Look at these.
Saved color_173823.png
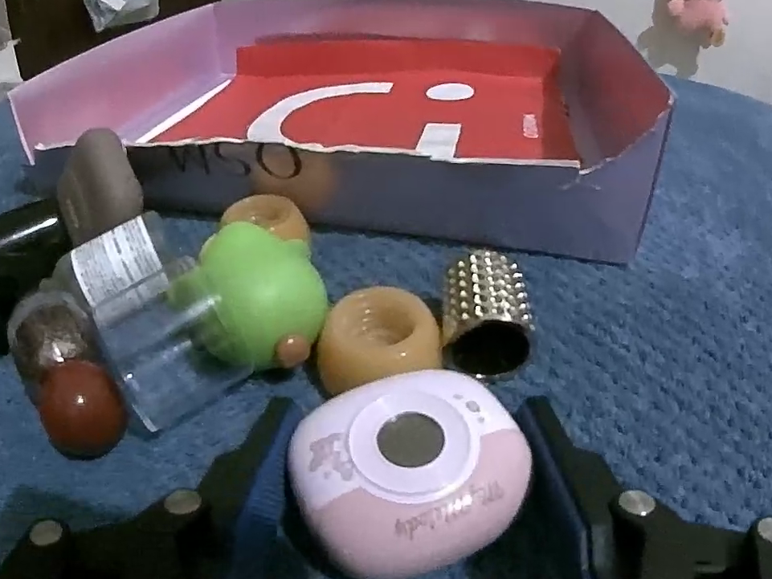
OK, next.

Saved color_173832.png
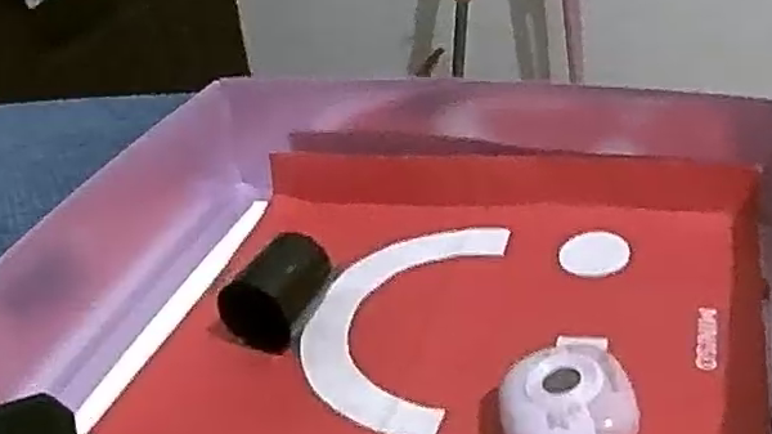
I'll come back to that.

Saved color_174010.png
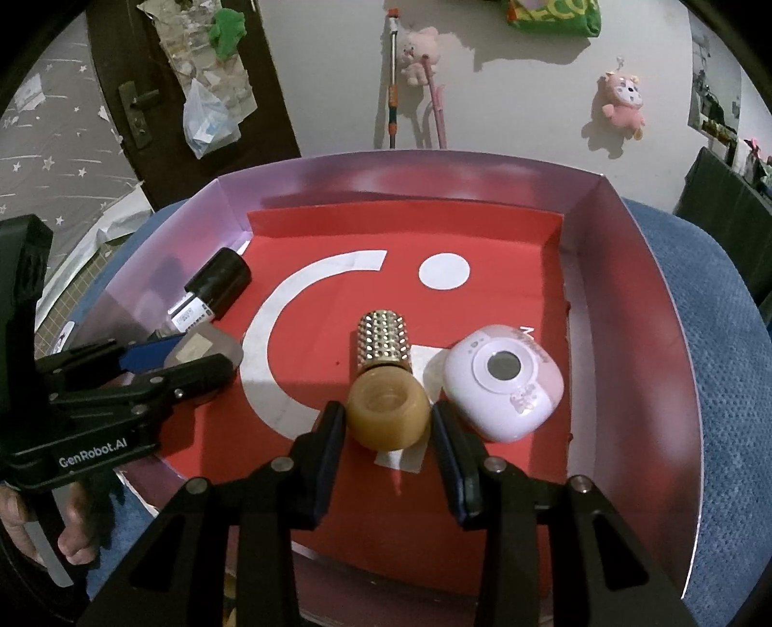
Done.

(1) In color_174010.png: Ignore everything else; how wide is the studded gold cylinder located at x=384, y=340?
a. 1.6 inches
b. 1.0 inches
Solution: b
